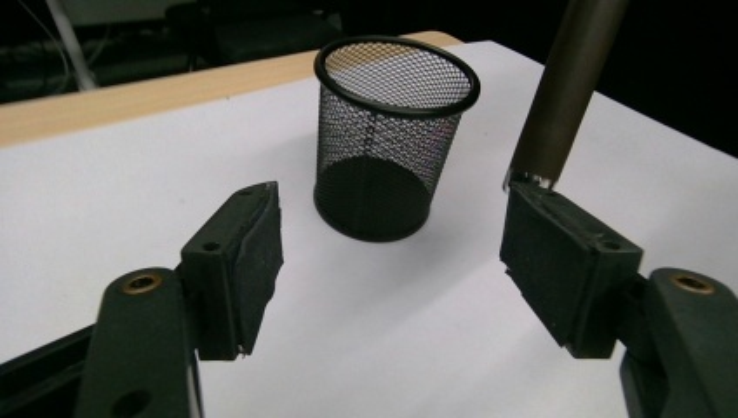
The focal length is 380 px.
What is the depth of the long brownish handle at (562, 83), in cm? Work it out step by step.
True size ~ 1.7 cm
Edges: (542, 76), (591, 95)
Apparent size = sqrt((591 - 542)**2 + (95 - 76)**2) = 53 px
Depth = focal length * true size / apparent size = 380 * 1.7 / 53 = 12.2 cm
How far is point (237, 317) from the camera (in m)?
0.07
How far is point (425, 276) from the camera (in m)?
0.23
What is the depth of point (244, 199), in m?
0.09
